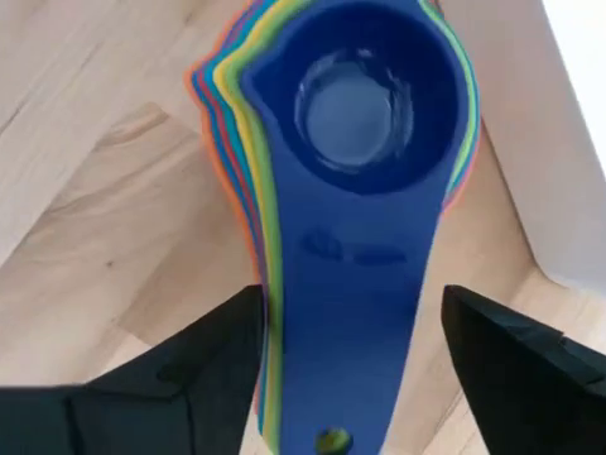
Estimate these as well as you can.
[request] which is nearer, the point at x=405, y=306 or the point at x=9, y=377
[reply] point at x=405, y=306
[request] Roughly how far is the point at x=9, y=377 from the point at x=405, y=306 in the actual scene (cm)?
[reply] 14.5
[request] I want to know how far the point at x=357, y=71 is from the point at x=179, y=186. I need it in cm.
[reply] 8.5
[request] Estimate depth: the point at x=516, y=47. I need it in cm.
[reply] 15.0
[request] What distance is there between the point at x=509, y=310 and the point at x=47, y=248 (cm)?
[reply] 15.6
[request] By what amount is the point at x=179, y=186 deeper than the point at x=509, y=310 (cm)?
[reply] 7.8
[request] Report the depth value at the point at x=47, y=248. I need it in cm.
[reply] 15.5
